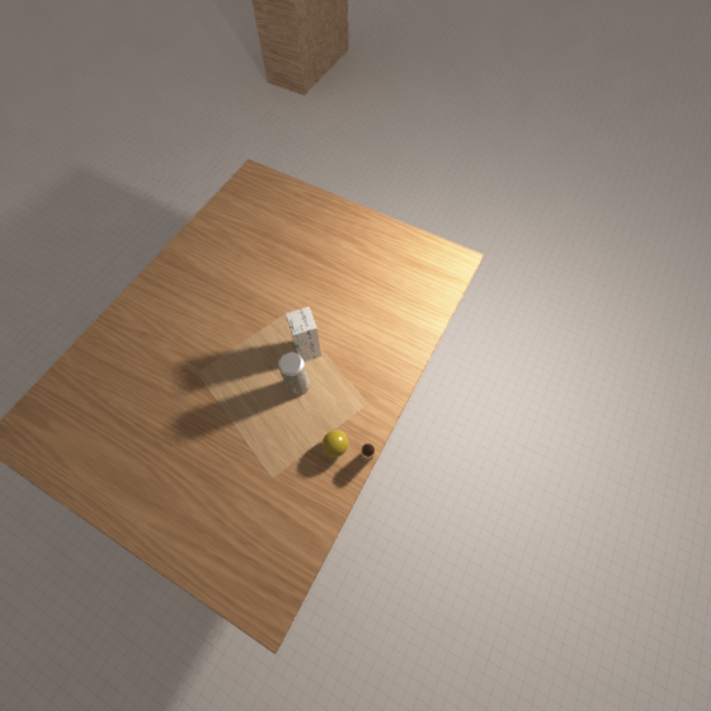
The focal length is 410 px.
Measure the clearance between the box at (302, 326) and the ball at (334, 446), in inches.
7.6
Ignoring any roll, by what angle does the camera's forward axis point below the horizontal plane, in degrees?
65
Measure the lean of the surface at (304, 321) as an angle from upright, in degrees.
90
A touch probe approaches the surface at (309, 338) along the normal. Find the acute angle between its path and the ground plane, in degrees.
0
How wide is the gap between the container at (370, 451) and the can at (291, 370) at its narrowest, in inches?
7.4
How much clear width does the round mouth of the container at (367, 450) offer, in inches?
1.1
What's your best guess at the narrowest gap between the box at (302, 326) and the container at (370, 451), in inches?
9.8
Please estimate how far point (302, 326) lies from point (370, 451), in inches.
12.2
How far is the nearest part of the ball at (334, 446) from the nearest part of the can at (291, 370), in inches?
4.5
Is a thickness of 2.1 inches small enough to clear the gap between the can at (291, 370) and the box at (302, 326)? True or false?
False.
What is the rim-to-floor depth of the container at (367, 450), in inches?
1.9
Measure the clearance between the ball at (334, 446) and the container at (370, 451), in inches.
1.1
